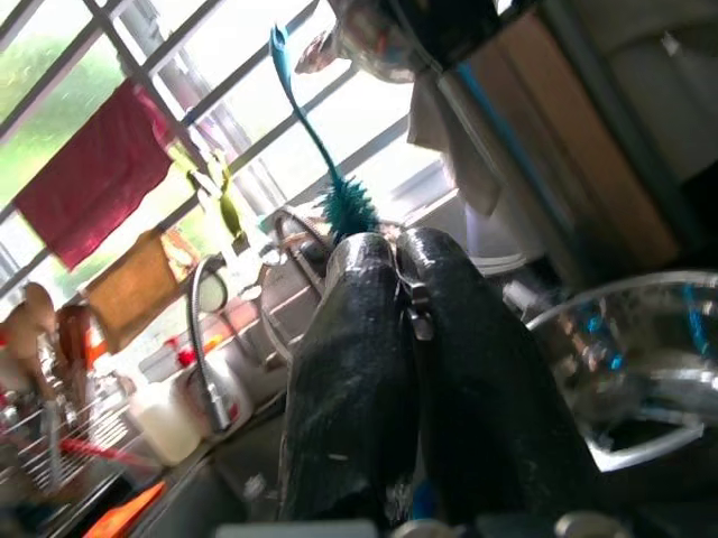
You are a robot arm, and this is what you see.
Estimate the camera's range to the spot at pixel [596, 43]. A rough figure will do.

33 centimeters

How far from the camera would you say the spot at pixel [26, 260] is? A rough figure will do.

90 centimeters

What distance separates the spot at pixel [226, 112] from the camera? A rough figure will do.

73 centimeters

